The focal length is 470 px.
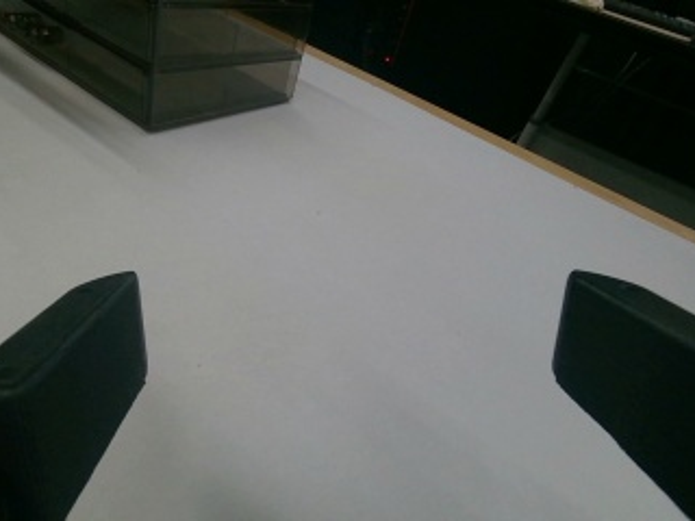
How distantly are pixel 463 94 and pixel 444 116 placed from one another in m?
1.42

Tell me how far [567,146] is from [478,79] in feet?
1.34

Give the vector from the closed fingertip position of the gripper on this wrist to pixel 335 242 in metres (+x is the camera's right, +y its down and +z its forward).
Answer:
(-0.006, -0.016, 0.123)

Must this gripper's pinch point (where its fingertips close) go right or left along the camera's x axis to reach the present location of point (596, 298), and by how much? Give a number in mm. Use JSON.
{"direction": "right", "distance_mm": 44}

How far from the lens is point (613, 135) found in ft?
5.13

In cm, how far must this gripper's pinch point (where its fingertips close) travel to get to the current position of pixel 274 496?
6.6

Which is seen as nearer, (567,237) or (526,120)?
(567,237)

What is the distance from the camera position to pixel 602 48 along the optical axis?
148.8 centimetres

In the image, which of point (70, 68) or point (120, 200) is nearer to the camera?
point (120, 200)

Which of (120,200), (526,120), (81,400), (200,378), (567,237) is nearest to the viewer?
(81,400)

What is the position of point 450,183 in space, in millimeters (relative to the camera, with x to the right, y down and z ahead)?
(70, -53, 332)

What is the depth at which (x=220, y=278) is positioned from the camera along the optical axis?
0.628ft

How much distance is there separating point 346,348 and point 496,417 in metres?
0.06

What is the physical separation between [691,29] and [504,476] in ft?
4.56

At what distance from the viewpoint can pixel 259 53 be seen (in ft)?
0.99

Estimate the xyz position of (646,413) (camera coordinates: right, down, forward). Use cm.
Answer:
(4.6, 2.4, 7.7)

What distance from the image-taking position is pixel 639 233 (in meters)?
0.36

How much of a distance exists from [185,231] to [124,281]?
12.8 centimetres

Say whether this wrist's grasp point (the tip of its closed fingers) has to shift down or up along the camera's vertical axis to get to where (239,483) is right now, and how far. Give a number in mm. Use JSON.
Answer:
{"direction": "down", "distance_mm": 57}

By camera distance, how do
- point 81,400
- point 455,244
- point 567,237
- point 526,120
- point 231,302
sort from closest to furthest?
point 81,400 < point 231,302 < point 455,244 < point 567,237 < point 526,120

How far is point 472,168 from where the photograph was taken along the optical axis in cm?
36.4

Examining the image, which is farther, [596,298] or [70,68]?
[70,68]

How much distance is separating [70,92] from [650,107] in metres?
1.68

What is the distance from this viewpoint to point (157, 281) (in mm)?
180

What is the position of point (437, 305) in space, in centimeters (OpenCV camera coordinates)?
(4.1, 2.1, 22.2)

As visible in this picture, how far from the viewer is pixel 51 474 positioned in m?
0.06

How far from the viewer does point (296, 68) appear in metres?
0.34
